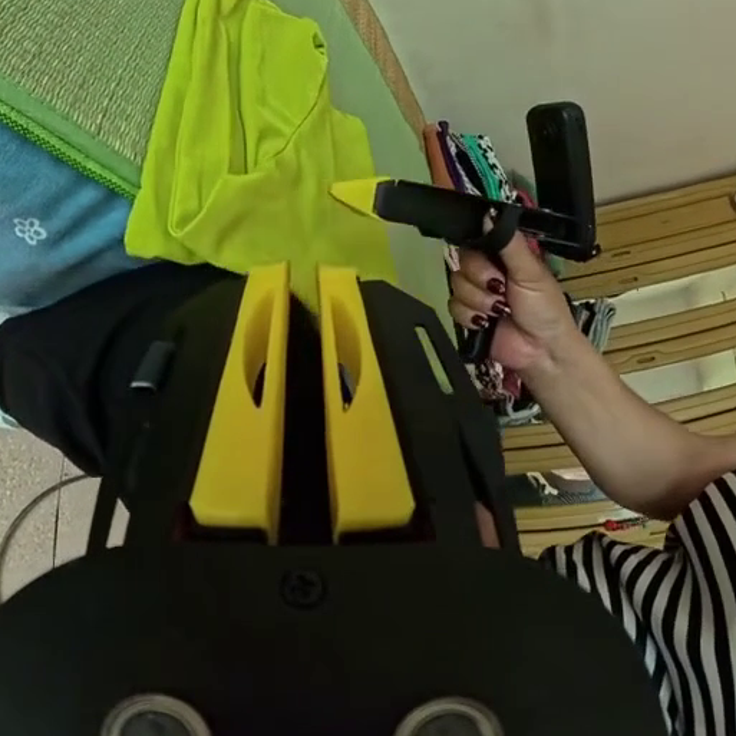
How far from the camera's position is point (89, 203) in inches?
13.23

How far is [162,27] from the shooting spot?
1.260 ft

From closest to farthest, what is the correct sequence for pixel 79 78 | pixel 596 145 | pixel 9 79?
pixel 9 79 → pixel 79 78 → pixel 596 145

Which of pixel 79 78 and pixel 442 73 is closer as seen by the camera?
pixel 79 78

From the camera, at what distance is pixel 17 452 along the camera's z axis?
0.987 metres

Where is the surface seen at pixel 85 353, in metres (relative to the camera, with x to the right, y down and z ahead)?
(-0.353, -0.004, 0.430)

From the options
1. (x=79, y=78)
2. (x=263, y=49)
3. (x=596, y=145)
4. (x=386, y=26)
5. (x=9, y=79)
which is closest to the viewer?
(x=9, y=79)

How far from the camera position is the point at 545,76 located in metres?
2.026

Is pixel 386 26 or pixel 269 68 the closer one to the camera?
pixel 269 68

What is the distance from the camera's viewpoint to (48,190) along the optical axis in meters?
0.298

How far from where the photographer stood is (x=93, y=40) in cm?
28.1

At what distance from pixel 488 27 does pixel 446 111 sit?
68.9 cm

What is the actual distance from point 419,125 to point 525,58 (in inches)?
32.65

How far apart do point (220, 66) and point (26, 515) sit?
4.691 feet

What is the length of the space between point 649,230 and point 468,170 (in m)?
2.173

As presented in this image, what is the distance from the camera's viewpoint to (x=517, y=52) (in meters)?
1.861

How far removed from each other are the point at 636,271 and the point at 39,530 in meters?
4.183

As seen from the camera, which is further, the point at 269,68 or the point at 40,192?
the point at 269,68

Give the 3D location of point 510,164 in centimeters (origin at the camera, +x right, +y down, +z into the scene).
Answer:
(118.2, -154.3, 284.7)

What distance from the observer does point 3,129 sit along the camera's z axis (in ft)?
0.731

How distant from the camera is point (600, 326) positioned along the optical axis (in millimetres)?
2554

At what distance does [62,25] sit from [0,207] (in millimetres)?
218

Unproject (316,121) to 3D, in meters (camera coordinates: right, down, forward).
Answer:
(-0.080, -0.426, 0.610)
